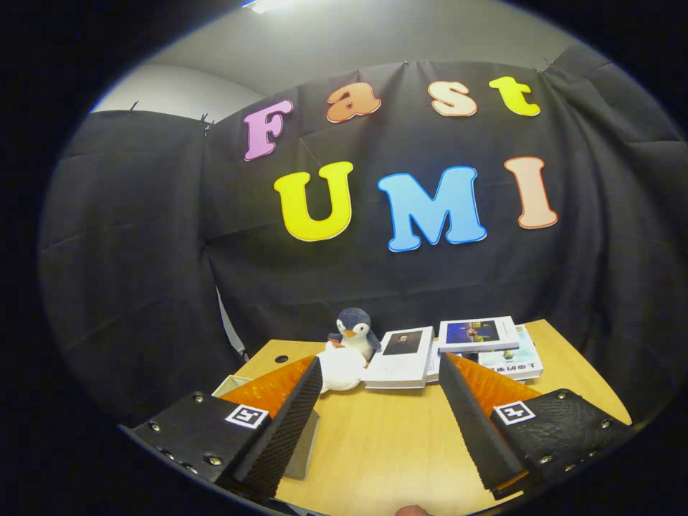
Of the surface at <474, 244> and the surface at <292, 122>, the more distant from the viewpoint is the surface at <292, 122>.
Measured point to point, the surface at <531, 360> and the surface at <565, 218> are 61.0 centimeters apart.
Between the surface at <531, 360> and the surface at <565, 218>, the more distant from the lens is the surface at <565, 218>.
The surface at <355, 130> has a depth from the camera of 78.5 centimeters.
